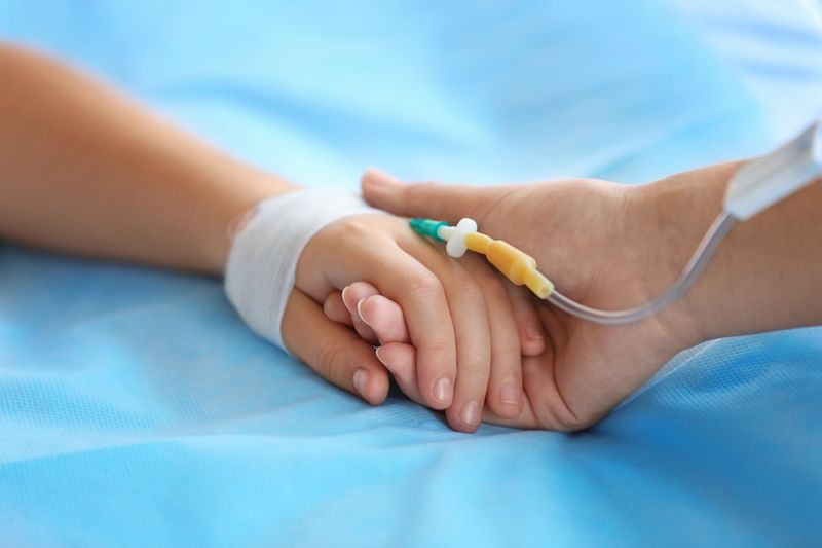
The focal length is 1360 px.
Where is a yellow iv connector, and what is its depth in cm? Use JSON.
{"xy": [490, 250], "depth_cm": 47.7}
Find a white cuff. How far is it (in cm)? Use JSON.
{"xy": [278, 253], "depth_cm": 52.4}
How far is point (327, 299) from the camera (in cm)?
50.9
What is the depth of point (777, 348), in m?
0.454
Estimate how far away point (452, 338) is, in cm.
47.3
